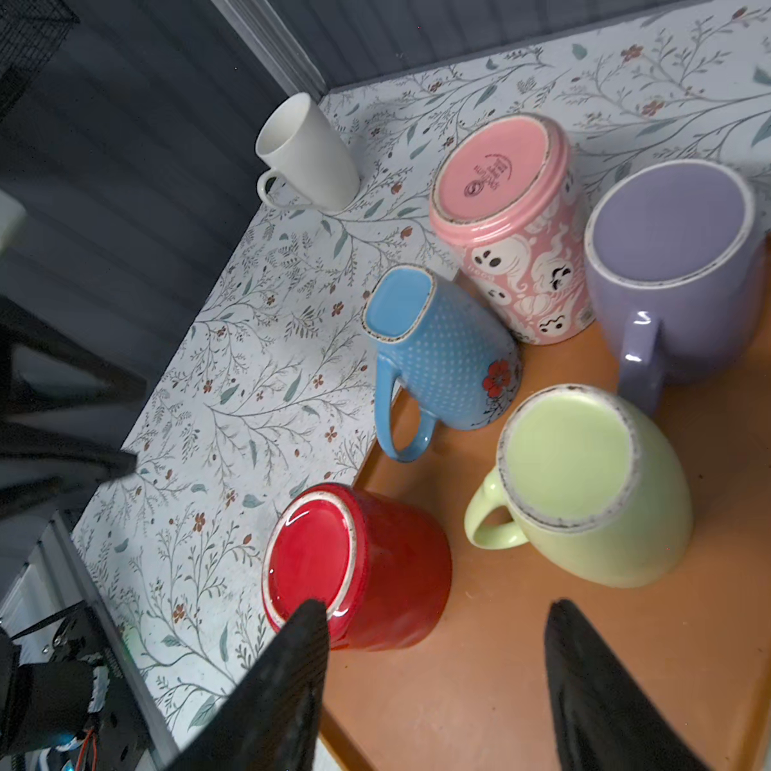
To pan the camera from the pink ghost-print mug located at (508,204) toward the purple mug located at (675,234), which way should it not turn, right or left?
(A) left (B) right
A
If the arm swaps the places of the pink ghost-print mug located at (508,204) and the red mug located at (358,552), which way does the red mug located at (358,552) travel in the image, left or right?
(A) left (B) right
B
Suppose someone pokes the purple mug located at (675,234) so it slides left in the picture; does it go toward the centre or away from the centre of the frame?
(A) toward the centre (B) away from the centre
A
